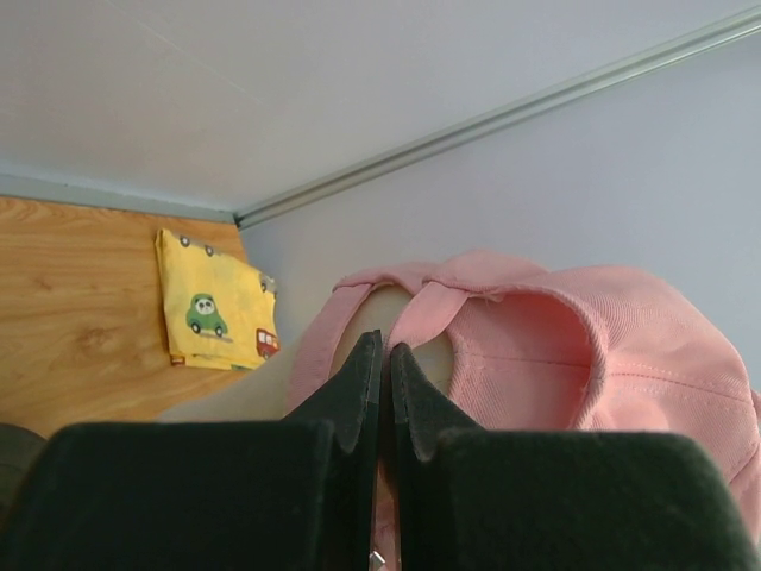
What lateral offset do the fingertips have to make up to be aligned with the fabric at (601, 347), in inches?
right by 2.7 in
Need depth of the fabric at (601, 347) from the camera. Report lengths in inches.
5.8 in
